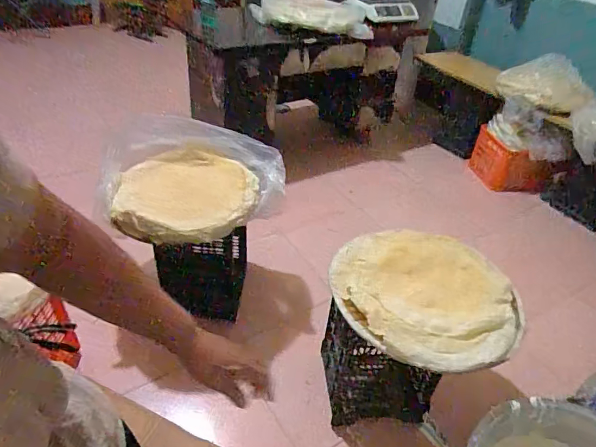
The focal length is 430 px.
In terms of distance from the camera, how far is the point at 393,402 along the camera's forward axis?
55.19 inches

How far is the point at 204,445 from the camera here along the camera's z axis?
1270 millimetres

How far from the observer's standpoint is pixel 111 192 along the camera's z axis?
1.397 m

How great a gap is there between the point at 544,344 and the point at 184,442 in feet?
4.549

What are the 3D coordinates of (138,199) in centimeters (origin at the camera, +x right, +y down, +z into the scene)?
(-51.5, -7.8, 140.0)

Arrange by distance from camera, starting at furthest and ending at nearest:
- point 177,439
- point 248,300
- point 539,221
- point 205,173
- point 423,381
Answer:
1. point 539,221
2. point 248,300
3. point 205,173
4. point 423,381
5. point 177,439

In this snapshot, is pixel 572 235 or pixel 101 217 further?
pixel 572 235

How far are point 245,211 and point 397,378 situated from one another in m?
0.747

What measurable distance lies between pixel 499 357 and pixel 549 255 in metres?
0.993

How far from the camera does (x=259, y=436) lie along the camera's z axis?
4.607ft

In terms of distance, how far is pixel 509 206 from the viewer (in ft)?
6.494

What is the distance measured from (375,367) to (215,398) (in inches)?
21.84

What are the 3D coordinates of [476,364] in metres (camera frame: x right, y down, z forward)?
(0.439, 0.348, 1.067)

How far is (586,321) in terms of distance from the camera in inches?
65.01

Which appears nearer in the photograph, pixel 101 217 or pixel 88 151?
pixel 101 217

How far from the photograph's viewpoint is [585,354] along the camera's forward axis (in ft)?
5.281

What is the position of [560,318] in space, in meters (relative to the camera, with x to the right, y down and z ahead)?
(1.035, 0.375, 1.704)

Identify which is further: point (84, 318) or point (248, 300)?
point (248, 300)

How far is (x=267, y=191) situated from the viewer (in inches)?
60.16

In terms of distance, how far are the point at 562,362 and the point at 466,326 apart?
0.766 m

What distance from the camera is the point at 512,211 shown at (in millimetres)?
1963

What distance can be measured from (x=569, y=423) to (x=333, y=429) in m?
0.785

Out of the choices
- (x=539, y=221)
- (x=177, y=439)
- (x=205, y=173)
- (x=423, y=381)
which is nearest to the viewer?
(x=177, y=439)
